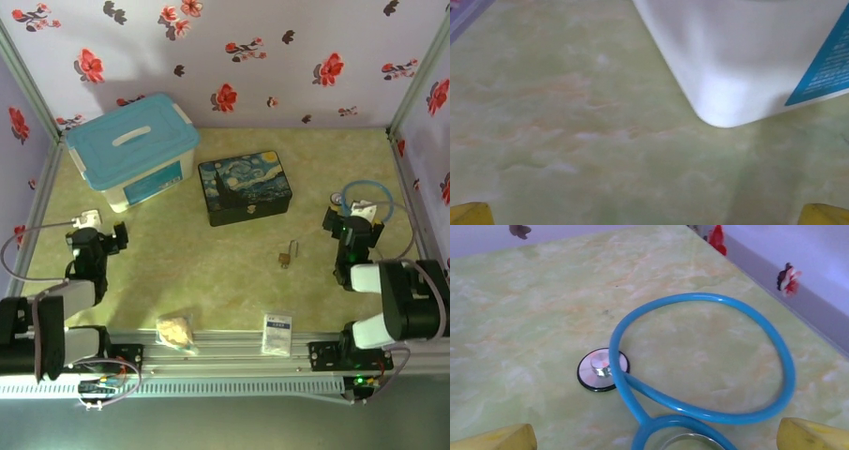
What's the distance from my viewpoint to the glossy blue printed label located at <847, 42>?
=> approximately 15.0cm
Tell me whether the glossy blue printed label located at <847, 42> sits left of the fingers. Return a boolean.
=> false
Which vertical adjustment, up or down in the camera picture, aims the jaws straight at the glossy blue printed label located at <847, 42>?
=> up
